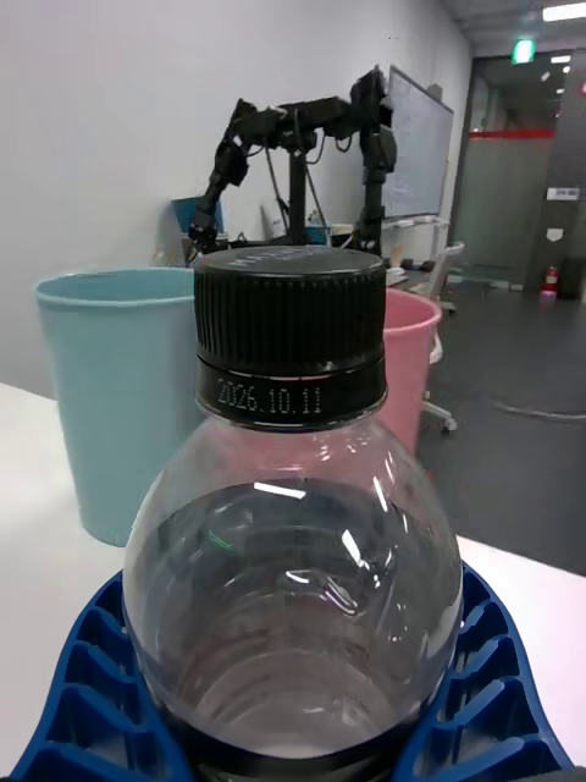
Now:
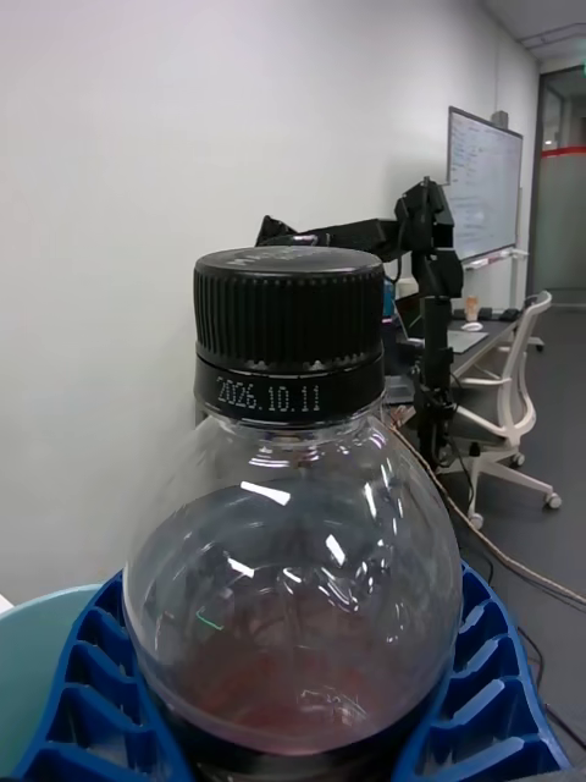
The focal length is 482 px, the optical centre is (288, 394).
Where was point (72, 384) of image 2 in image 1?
[26, 267]
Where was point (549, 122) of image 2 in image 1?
[478, 106]
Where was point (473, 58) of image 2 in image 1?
[415, 26]
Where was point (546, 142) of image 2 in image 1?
[473, 125]
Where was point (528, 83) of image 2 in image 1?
[461, 64]
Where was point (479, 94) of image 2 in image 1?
[418, 64]
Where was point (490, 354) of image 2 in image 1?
hidden
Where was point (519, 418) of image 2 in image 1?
[429, 351]
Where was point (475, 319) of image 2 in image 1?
[398, 266]
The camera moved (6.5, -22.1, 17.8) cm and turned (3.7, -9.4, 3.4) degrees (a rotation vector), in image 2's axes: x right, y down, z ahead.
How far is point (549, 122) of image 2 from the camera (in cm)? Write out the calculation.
Same point in image 1: (478, 106)
Lens distortion: too large to triangulate
Estimated depth: about 537.1 cm
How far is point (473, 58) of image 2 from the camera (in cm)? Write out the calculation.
Same point in image 1: (415, 26)
Lens distortion: too large to triangulate
Estimated depth: about 354.3 cm
